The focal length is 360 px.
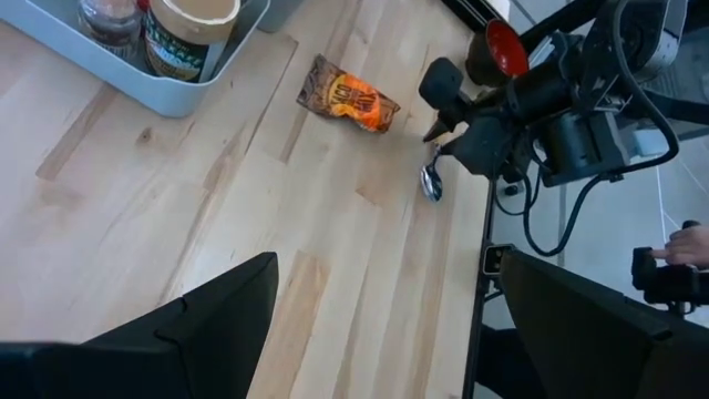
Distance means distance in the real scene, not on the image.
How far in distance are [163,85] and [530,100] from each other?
343 millimetres

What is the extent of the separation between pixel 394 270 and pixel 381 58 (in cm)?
29.7

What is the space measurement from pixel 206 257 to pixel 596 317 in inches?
12.32

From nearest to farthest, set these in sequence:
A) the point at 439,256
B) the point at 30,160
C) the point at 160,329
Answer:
the point at 160,329 < the point at 30,160 < the point at 439,256

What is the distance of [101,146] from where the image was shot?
0.967 feet

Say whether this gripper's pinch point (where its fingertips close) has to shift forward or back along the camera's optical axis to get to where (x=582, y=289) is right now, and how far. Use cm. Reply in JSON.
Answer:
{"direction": "back", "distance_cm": 3.2}

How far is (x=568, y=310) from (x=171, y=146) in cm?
33.7

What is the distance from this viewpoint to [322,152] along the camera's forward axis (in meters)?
0.418

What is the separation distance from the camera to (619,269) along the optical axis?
2621 millimetres

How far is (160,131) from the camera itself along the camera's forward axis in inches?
12.70

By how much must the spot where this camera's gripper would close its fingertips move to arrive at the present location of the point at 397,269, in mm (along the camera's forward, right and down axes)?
(330, 38, 63)

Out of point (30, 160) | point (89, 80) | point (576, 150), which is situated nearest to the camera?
point (30, 160)

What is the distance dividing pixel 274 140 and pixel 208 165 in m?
0.076

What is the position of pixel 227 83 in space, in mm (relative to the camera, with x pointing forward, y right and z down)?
(369, -134, -123)

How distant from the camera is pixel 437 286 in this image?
471mm

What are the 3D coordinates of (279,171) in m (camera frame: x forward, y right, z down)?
(0.381, -0.083, -0.034)

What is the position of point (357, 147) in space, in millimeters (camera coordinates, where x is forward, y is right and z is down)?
(447, -1, -68)

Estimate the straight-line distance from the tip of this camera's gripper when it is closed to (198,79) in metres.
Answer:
0.268

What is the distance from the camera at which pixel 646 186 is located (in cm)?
325.7

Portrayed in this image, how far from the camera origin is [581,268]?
91.44 inches

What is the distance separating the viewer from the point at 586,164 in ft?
1.108

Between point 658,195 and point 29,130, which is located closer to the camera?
point 29,130

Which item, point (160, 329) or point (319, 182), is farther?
point (319, 182)

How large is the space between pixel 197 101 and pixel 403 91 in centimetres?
30.3

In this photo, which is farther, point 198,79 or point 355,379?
point 355,379

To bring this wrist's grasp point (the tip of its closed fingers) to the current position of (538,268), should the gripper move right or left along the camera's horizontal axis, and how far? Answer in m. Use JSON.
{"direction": "right", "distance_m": 0.035}

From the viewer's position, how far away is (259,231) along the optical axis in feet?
1.165
